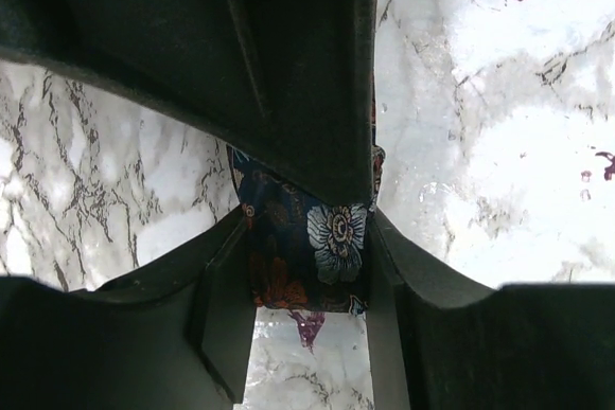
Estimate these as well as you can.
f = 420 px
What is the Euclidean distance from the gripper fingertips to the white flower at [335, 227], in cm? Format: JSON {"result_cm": 2.9}
